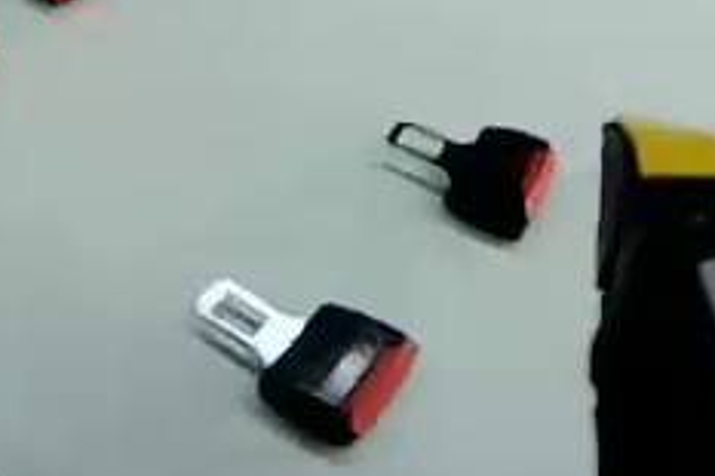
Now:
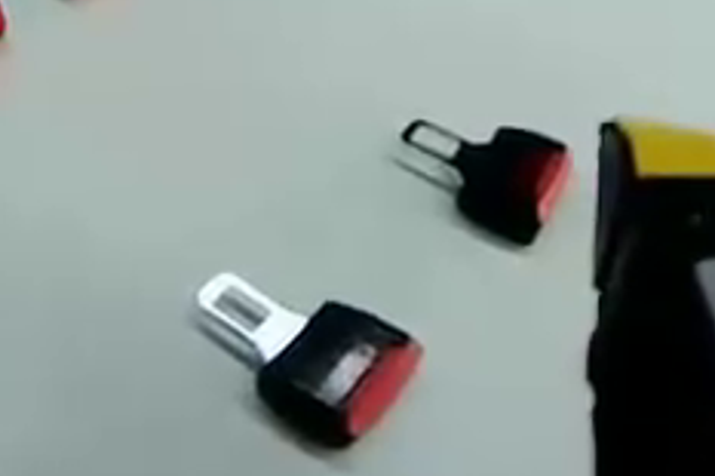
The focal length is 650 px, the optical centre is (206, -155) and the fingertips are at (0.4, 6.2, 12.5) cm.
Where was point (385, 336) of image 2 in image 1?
[382, 336]
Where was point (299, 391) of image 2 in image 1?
[300, 392]
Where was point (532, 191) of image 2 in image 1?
[519, 189]
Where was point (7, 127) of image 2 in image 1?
out of view
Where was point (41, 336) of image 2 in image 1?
[35, 347]
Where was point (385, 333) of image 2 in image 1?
[381, 333]
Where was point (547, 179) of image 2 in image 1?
[532, 176]
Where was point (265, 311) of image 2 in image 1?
[263, 316]
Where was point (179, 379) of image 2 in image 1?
[176, 383]
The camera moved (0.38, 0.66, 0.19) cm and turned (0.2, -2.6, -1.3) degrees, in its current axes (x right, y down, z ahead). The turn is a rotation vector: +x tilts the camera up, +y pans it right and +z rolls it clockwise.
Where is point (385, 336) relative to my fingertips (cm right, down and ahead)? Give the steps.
Same point in image 1: (382, 336)
Lens distortion: too large to triangulate
Estimated depth ≈ 17.3 cm
Right of the camera ≈ 6.2 cm
Down from the camera ≈ 17.2 cm
From the fingertips = (right, down, depth) - fingertips = (6.2, 17.2, 17.3) - (0.4, 6.2, 12.5) = (5.8, 11.0, 4.8) cm
Between the fingers? no
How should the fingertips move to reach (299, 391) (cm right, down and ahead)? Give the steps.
Same point in image 1: (300, 392)
Lens distortion: too large to triangulate
Estimated depth ≈ 15.8 cm
Right of the camera ≈ 3.1 cm
Down from the camera ≈ 18.2 cm
From the fingertips = (right, down, depth) - fingertips = (3.1, 18.2, 15.8) - (0.4, 6.2, 12.5) = (2.7, 12.0, 3.3) cm
Between the fingers? no
